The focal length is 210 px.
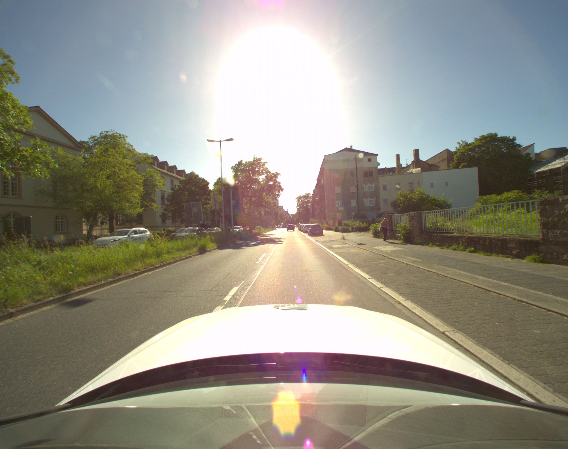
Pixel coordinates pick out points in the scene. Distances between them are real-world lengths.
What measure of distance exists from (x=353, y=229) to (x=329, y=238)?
8.86m

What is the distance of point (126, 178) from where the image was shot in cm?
2600

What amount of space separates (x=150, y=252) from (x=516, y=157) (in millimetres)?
69343

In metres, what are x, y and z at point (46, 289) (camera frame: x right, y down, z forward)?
(-5.12, 1.38, 4.50)

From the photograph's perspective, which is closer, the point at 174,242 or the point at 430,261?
the point at 430,261

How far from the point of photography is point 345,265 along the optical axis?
785 centimetres

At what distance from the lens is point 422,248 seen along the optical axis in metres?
10.2

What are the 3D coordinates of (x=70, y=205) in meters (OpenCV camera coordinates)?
(-22.44, -1.84, 21.96)

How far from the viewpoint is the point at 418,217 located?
12021 mm

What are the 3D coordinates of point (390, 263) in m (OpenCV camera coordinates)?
(3.70, 1.44, 7.66)

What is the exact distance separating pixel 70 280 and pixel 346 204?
53.8 m

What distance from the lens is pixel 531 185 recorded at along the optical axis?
48.6 m

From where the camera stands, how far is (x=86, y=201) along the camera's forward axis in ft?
76.5

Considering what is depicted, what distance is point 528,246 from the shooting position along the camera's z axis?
21.4 feet

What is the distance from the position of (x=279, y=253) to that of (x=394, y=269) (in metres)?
6.01

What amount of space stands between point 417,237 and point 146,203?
41.3 metres

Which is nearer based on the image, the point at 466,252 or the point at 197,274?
the point at 197,274

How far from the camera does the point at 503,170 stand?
46.8m

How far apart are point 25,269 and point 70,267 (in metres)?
0.86

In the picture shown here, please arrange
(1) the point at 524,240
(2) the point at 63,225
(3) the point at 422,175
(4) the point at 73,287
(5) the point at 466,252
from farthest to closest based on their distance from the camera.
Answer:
(3) the point at 422,175
(2) the point at 63,225
(5) the point at 466,252
(1) the point at 524,240
(4) the point at 73,287

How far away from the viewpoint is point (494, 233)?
7.82m

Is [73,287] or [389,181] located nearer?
[73,287]

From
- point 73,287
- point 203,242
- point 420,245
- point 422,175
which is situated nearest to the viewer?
point 73,287
